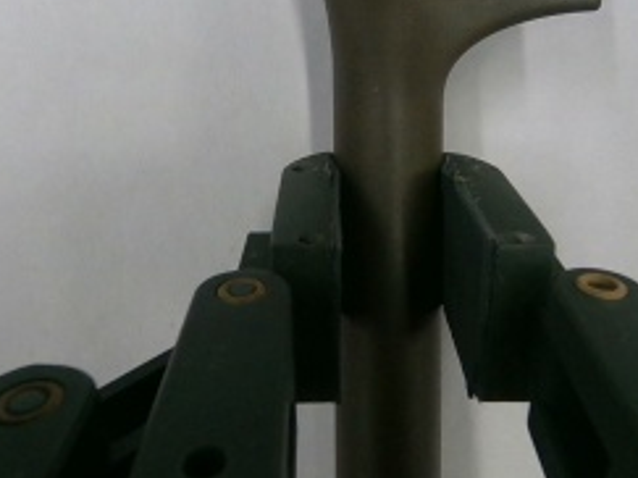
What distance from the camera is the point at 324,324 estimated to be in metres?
0.078

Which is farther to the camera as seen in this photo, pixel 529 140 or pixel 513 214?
pixel 529 140

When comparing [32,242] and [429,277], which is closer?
[429,277]

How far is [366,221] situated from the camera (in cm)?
9.4

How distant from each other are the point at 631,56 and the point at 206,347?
0.106 m

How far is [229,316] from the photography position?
0.068 meters

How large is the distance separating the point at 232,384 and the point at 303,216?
0.030 metres

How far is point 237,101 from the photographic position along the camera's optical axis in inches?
4.57

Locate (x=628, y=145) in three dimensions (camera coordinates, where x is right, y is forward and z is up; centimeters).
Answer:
(6.5, 11.6, 2.0)

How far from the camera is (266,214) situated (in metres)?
0.117

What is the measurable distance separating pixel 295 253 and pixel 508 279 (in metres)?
0.028

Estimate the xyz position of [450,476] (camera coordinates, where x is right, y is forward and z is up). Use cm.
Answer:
(2.8, 12.1, -5.0)

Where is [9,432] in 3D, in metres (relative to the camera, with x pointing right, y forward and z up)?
(-0.030, 0.057, -0.018)

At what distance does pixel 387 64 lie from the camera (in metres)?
0.091

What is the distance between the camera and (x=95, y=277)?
0.389ft

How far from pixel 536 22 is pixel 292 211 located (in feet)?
0.233

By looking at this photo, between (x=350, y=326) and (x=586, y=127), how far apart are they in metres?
0.066

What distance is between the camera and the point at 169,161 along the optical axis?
0.117 meters

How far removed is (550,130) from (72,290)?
0.340 feet

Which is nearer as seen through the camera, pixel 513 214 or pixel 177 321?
pixel 513 214

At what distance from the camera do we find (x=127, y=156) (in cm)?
11.7
